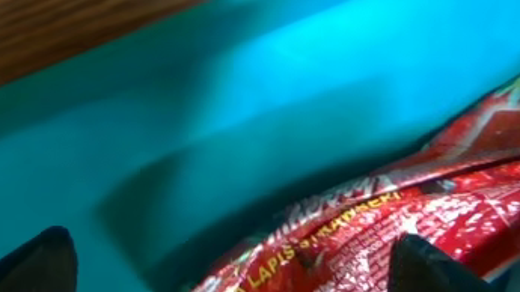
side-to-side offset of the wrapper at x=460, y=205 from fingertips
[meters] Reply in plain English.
The off-center distance of the wrapper at x=460, y=205 from the gripper centerline is 0.058m right.

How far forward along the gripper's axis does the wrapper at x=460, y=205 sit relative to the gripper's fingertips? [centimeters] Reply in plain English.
The gripper's remaining advance to be level with the wrapper at x=460, y=205 is 2.7cm.

